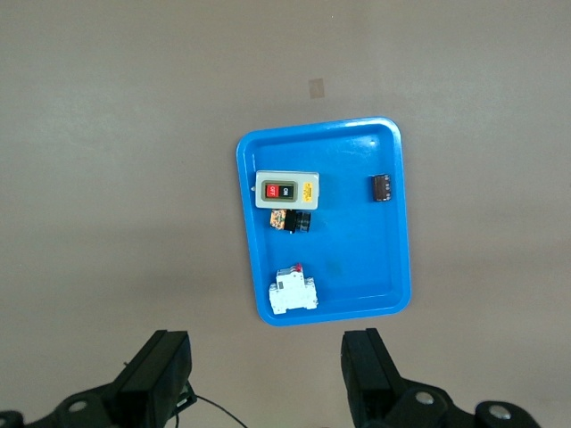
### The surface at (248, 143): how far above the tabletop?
Its height is 28 millimeters.

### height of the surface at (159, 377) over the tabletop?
Its height is 448 millimeters.

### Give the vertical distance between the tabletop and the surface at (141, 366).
Its height is 440 millimeters.

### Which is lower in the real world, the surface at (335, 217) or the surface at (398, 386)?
It's the surface at (335, 217).

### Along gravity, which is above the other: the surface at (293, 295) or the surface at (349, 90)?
The surface at (293, 295) is higher.

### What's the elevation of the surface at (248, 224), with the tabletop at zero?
Its height is 30 millimeters.

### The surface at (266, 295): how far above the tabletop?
It's 27 millimeters up.

